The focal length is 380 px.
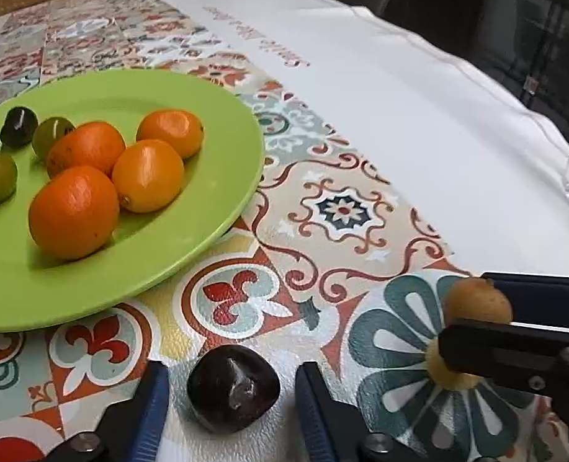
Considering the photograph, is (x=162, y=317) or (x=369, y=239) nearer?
(x=162, y=317)

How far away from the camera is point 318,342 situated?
0.467ft

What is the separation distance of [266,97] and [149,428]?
9.70 inches

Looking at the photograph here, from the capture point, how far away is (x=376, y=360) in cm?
13.9

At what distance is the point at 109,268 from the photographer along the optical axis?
0.134 metres

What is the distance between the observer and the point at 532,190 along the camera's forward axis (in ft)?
0.815

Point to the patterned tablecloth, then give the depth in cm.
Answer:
[334, 212], 19.3 cm

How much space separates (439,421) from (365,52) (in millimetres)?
386

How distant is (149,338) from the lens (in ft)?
0.435

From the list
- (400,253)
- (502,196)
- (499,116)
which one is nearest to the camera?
(400,253)

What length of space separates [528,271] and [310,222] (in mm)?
130

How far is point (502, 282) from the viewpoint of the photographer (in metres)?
0.128

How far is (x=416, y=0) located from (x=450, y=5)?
32.1 centimetres

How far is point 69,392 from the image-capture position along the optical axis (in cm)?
11.3

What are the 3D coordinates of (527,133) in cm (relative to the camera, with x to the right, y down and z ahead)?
(25.3, -10.6, 32.7)

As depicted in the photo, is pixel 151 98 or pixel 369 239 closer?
pixel 369 239

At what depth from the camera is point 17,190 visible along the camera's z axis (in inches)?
6.96

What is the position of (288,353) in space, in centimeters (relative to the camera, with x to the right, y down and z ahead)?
(0.2, 4.5, 13.8)

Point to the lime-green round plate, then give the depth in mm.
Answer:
(210, 225), 151 mm
